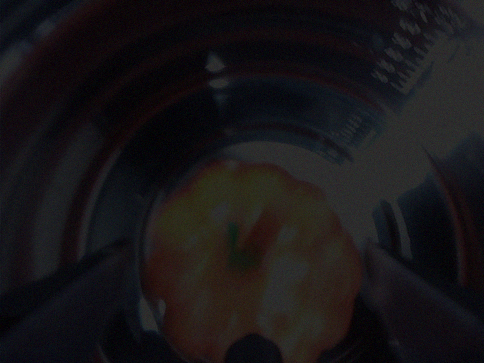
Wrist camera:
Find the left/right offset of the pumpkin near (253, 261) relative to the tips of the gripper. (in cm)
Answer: 0.2 cm right
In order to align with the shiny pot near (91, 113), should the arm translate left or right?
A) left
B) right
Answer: A
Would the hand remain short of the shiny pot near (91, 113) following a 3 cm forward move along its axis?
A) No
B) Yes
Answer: B
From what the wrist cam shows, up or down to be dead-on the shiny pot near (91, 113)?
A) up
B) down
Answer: A
